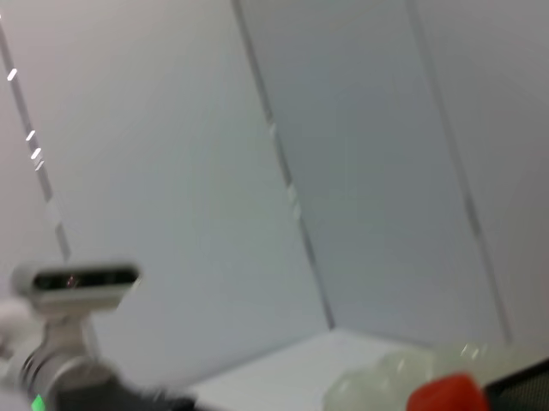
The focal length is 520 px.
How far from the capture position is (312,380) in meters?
0.745

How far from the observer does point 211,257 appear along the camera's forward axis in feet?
2.983

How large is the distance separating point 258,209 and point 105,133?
0.955 feet

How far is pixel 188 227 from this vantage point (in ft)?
2.943

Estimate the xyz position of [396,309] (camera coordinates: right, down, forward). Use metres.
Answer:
(0.179, 0.158, 0.798)

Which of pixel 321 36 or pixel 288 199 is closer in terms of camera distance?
pixel 321 36

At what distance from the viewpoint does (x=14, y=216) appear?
2.608ft

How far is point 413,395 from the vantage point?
48.8 centimetres

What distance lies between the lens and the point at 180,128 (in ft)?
2.961

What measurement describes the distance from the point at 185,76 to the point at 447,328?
59.2 centimetres

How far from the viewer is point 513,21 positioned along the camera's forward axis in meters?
0.507

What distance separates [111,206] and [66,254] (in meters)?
0.100

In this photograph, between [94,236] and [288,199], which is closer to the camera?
[94,236]

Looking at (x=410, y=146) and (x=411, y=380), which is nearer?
(x=411, y=380)

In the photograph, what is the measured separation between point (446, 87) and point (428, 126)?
0.055 metres

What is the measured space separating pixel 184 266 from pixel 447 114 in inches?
19.76

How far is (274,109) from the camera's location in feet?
3.131

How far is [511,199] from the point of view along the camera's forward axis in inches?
22.30

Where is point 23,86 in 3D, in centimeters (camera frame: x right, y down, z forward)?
(-39.7, -18.7, 81.2)

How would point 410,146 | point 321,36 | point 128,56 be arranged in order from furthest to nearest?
1. point 128,56
2. point 321,36
3. point 410,146

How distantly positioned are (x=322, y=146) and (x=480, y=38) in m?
0.344

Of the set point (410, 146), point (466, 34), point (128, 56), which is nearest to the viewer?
point (466, 34)

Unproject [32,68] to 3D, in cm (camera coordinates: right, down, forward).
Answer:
(-38.7, -21.7, 82.0)
